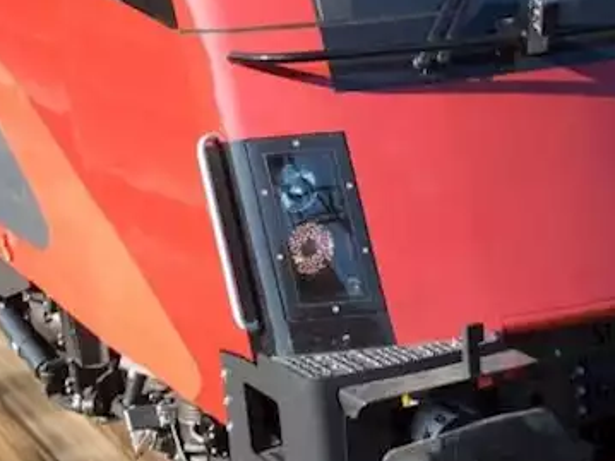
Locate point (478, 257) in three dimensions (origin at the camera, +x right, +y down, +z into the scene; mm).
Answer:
(478, 78, 4356)

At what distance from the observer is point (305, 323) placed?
433 centimetres

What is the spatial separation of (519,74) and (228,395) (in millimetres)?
1229

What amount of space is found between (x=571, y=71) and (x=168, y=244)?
130 cm

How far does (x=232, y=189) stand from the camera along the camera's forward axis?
4414 mm

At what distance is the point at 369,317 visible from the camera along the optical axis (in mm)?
4353

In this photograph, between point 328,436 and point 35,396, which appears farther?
point 35,396

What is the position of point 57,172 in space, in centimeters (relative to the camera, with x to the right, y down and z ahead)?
(-85, -21, 556)

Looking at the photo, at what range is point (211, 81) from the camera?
14.6 feet

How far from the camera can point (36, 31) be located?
5.53 meters

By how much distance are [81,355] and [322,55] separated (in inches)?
91.5

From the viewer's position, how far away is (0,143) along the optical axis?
6170 mm

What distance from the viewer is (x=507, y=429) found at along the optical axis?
4.01 meters

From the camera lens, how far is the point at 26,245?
609 centimetres

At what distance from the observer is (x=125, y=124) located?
4922 mm

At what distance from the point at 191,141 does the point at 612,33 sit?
126 centimetres

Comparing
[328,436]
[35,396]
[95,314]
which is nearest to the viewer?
[328,436]

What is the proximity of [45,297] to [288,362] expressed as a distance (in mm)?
2700

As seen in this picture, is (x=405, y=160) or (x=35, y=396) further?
(x=35, y=396)

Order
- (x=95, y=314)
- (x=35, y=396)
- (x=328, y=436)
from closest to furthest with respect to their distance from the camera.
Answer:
(x=328, y=436) → (x=95, y=314) → (x=35, y=396)

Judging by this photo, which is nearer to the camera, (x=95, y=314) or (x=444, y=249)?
(x=444, y=249)

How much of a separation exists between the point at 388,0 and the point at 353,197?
58 centimetres

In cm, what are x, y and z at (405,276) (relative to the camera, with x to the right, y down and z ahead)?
(27, 13, 436)
